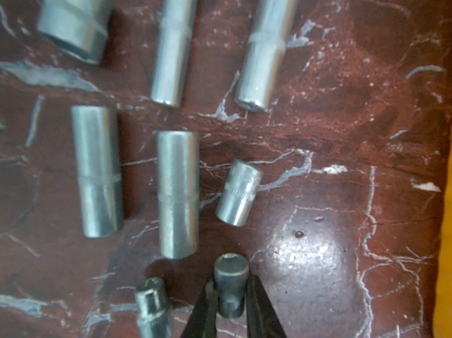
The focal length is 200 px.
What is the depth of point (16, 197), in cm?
8.7
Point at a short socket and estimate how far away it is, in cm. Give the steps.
Location: (244, 175)
Opposite edges: (228, 223), (249, 164)
Size in pixels = sqrt((249 - 228)**2 + (223 - 164)**2) = 63 px
Real size ~ 2.5 cm
Distance from the camera = focal length * real size / size in pixels = 200 * 2.5 / 63 = 7.9 cm
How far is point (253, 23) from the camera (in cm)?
7.4
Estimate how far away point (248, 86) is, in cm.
7.3
